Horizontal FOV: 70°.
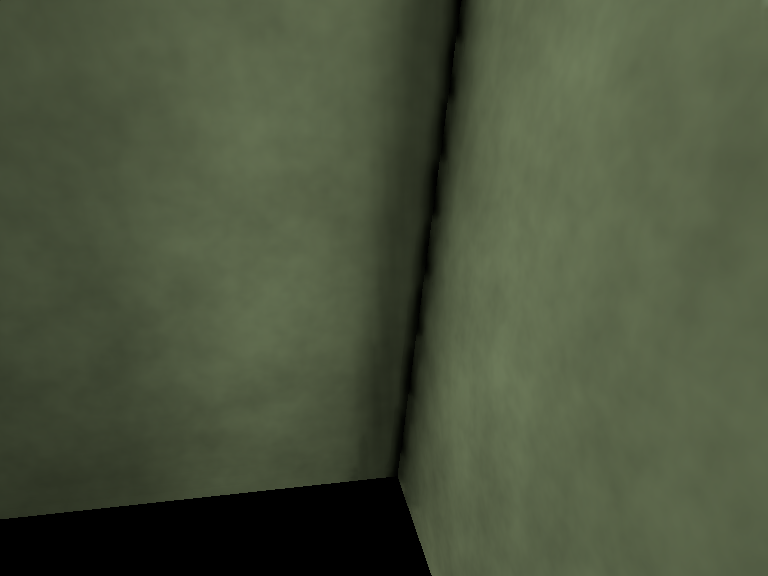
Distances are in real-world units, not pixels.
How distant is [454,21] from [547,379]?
2.351ft

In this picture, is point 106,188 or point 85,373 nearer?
point 106,188

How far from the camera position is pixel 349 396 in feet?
4.647

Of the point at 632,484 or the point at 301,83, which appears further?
the point at 301,83

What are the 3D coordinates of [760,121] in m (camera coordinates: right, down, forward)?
(0.311, -0.138, 0.456)

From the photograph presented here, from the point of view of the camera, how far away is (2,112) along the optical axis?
0.967m

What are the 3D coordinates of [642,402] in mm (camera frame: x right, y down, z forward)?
(280, 124, 599)

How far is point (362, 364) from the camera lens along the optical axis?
1.382 metres

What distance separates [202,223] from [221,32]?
14.38 inches

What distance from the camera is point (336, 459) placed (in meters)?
1.501

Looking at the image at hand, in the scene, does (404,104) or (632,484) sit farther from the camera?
(404,104)

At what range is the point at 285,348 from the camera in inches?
51.57

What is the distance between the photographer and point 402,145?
1.159 m

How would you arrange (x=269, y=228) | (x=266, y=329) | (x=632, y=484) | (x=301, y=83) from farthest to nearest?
1. (x=266, y=329)
2. (x=269, y=228)
3. (x=301, y=83)
4. (x=632, y=484)

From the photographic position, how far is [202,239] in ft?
3.767

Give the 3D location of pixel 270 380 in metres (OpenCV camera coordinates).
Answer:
(-0.275, 0.225, 1.340)

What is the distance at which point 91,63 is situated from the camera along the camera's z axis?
3.168ft

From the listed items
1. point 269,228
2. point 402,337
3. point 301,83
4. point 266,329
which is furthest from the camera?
point 402,337

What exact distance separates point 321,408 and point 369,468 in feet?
0.868

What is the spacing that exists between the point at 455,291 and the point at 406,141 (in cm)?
33.1

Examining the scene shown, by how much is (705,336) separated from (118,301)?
107.8 cm

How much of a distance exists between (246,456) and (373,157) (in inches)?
32.58

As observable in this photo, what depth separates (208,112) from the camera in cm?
104.4
